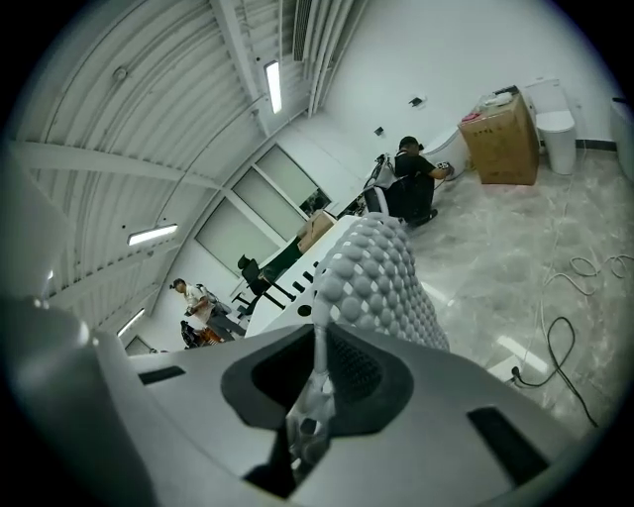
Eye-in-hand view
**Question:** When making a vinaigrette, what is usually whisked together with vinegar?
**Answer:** Oil

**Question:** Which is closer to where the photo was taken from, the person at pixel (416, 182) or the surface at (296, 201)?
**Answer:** Of the surface at (296, 201) and the person at pixel (416, 182), the one nearer the lens is the person at pixel (416, 182).

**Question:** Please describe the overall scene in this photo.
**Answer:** This is a tilted, fisheye view of a large white room with a ribbed ceiling, bright strip lights and a shiny marbled floor. Several people are working in the room, and there is a cardboard box and a white toilet against the far wall. A gripper with a bumpy grey pad fills the front of the view.

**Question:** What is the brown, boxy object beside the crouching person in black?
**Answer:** It is a cardboard box.

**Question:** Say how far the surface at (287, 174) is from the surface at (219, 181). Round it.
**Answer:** The actual distance between the surface at (287, 174) and the surface at (219, 181) is close to 6 ft.

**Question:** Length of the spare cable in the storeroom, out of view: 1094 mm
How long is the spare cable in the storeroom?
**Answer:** The spare cable in the storeroom is 1094 mm long.

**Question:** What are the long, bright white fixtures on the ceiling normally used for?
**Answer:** Lighting the room

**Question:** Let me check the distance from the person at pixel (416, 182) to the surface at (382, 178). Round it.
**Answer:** The estimated distance from the surface at (382, 178) to the person at pixel (416, 182) is 1 ft.

